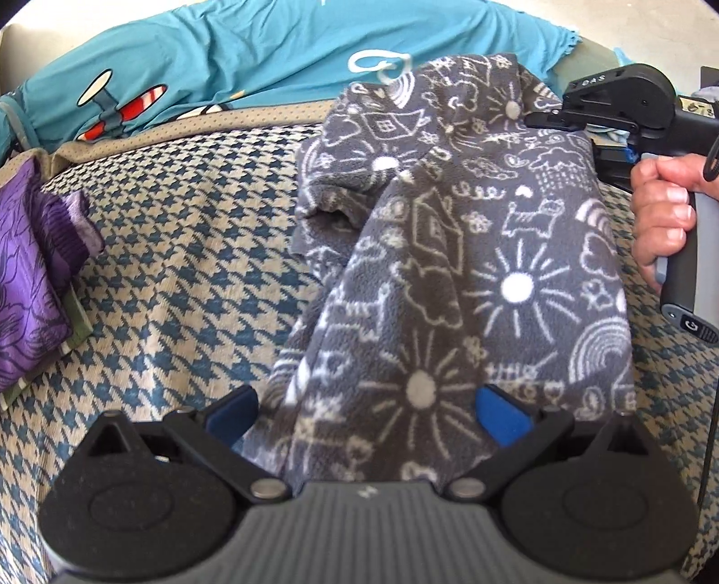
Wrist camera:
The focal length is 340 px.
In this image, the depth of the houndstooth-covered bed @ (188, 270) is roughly 21.0 centimeters.
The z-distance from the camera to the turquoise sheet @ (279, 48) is 31.7 centimeters.
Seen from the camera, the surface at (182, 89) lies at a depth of 32.0 centimeters.
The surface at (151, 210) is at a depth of 25.3 centimeters.
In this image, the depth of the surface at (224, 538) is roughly 4.3 centimeters.
